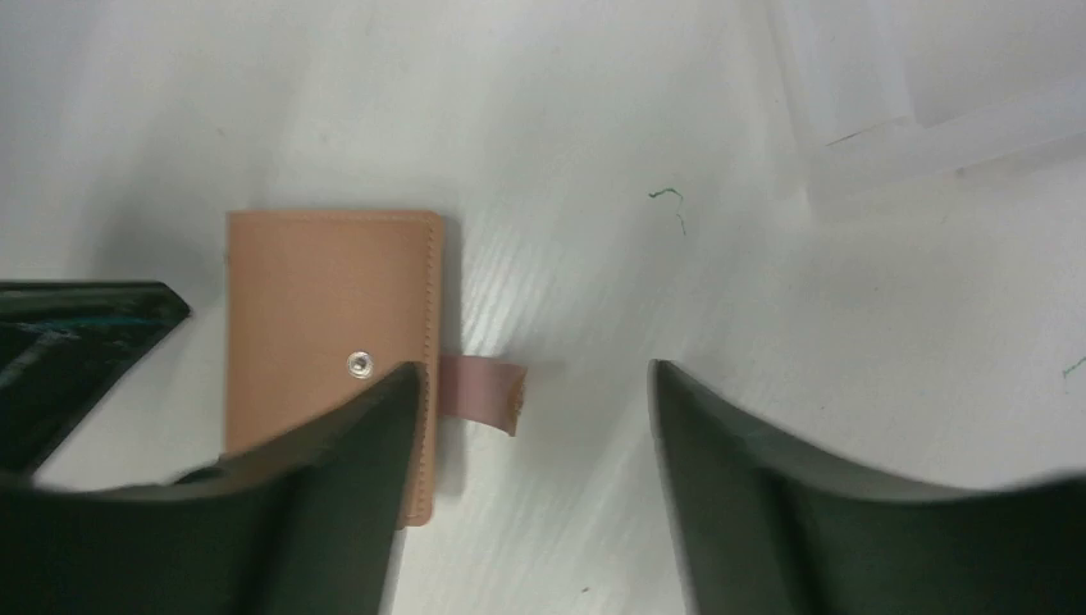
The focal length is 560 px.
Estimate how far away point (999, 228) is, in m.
0.165
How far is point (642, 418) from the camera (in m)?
0.183
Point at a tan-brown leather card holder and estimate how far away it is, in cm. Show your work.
Pixel: (333, 269)
Edges: (228, 365), (437, 368)
Apparent size = √((437 - 228)² + (368 - 365)²) = 209 px
Actual size ≈ 7.4 cm
Depth = focal length × actual size / apparent size = 560 × 7.4 / 209 = 19.8 cm
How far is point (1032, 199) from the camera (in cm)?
16.4
